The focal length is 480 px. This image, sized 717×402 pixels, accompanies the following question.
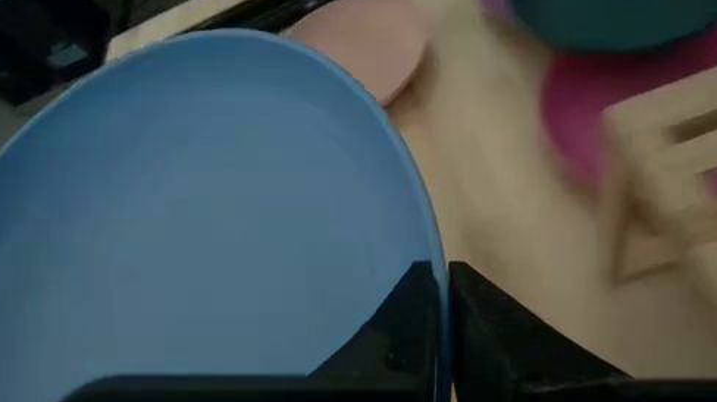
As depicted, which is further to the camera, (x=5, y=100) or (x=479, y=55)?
(x=5, y=100)

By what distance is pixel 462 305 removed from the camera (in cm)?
8.5

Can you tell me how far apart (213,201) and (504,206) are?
276 millimetres

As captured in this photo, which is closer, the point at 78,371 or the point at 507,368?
the point at 507,368

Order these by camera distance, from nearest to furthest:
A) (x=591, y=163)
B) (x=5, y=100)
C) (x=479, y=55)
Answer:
1. (x=591, y=163)
2. (x=479, y=55)
3. (x=5, y=100)

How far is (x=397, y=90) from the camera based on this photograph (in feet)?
1.575

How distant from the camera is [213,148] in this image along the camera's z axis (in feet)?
0.537

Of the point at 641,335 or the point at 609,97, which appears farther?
the point at 609,97

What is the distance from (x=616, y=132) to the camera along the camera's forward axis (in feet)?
0.631

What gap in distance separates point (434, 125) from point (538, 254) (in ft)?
0.549

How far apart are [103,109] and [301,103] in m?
0.078

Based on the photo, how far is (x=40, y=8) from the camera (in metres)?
2.741

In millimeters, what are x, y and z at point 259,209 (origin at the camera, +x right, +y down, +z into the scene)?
(-31, 3, 153)

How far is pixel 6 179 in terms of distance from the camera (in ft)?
0.585

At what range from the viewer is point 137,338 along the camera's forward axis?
0.161 meters

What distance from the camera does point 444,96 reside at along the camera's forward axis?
0.471 metres

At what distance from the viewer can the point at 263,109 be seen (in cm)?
15.5

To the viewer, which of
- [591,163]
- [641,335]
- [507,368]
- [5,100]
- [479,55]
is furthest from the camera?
[5,100]

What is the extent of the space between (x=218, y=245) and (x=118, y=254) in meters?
0.040

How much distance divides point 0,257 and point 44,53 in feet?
11.158

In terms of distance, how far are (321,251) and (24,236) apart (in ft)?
0.378

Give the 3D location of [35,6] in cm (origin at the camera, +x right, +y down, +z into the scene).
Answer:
(-172.8, -104.9, 272.1)

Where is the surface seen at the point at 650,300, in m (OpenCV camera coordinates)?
(0.196, 0.067, 0.302)
